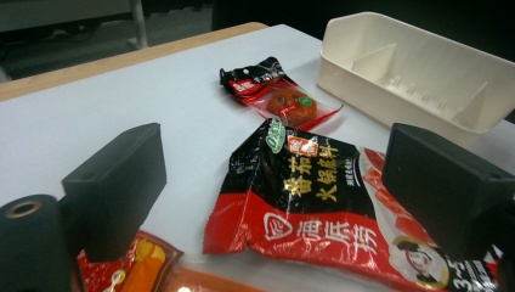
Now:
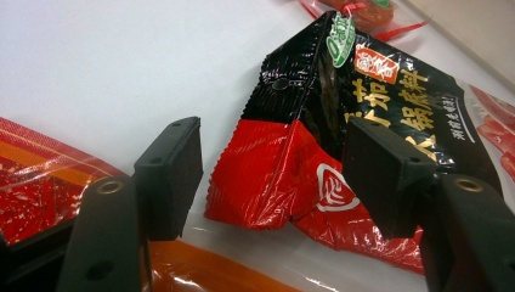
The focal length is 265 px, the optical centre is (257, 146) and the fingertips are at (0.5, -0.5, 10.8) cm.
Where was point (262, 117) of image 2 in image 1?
[231, 191]
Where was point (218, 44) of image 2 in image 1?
[202, 149]
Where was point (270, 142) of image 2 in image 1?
[236, 205]
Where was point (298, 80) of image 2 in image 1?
[250, 166]
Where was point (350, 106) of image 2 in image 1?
[286, 175]
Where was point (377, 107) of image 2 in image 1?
[304, 173]
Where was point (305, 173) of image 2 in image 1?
[255, 219]
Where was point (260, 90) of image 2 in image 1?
[229, 175]
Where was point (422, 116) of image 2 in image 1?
[330, 174]
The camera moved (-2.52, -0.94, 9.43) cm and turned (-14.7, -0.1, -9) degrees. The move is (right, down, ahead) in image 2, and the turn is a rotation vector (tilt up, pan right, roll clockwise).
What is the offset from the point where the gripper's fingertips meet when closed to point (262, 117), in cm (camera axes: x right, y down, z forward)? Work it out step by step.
Match in image 1: (231, 191)
Lens distortion: small
Without the rotation = (231, 191) rotated by (14.7, 0.1, 9) degrees = (230, 118)
Parallax in x = 230 - 262 = -32 px
Pixels from centre = 230 - 257 = -27 px
Depth = (focal length · move right - pixels from centre · move ahead) / parallax = (265 · (-2.52) - (-27) · 9.43) / (-32) = (-667.8 - (-254.61)) / (-32) = -413.19 / (-32) = 12.9 cm
Right of the camera = (x - centre x) · depth / focal length = (262 - 257) · 12.9 / 265 = 0.2 cm
Down from the camera = (y - centre y) · depth / focal length = (117 - 146) · 12.9 / 265 = -1.4 cm
From the fingertips = (right, down, depth) - fingertips = (0.2, -1.4, 12.9) - (0.5, -0.5, 10.8) = (-0.3, -0.9, 2.1) cm
Between the fingers? no
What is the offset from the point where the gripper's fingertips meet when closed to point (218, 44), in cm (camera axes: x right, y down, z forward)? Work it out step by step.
Match in image 1: (202, 149)
Lens distortion: small
Without the rotation = (202, 149) rotated by (14.7, 0.1, 9) degrees = (206, 71)
Parallax in y = 71 - 44 = 27 px
Pixels from centre = 71 - 146 = -75 px
Depth = (focal length · move down - pixels from centre · move ahead) / parallax = (265 · (-0.94) - (-75) · 9.43) / 27 = (-249.1 - (-707.25)) / 27 = 458.15 / 27 = 17.0 cm
Right of the camera = (x - centre x) · depth / focal length = (218 - 257) · 17.0 / 265 = -2.5 cm
Down from the camera = (y - centre y) · depth / focal length = (44 - 146) · 17.0 / 265 = -6.5 cm
From the fingertips = (right, down, depth) - fingertips = (-2.5, -6.5, 17.0) - (0.5, -0.5, 10.8) = (-3.0, -6.0, 6.2) cm
Between the fingers? no
